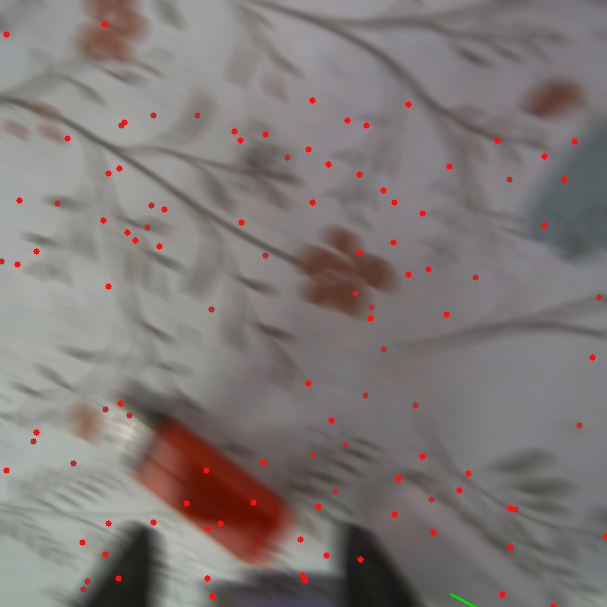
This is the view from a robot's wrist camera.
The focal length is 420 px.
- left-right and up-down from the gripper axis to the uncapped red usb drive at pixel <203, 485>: 11 mm to the left, 6 mm up
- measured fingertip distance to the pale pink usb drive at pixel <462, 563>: 46 mm
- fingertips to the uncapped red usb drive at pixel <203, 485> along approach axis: 12 mm
